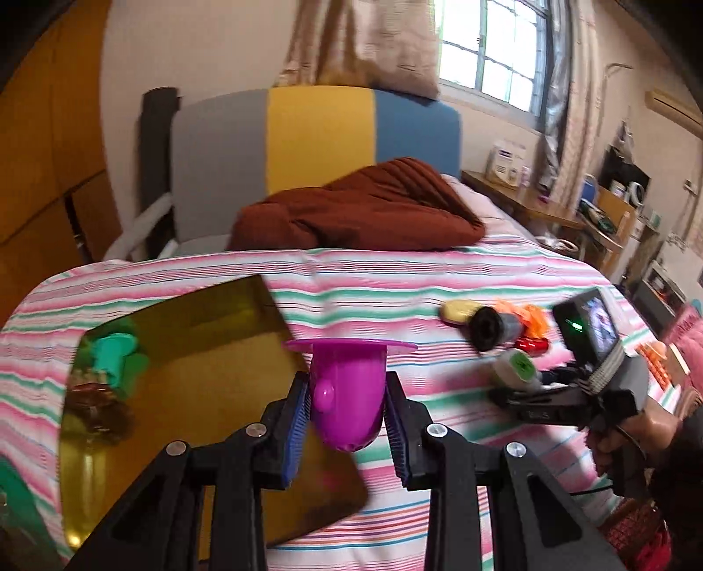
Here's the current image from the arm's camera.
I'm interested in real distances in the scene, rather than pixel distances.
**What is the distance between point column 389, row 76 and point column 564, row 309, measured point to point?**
about 100.2 centimetres

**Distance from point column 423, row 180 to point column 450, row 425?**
about 52.6 centimetres

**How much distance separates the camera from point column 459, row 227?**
about 46.9 centimetres

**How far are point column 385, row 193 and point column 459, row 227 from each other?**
about 21.2 centimetres

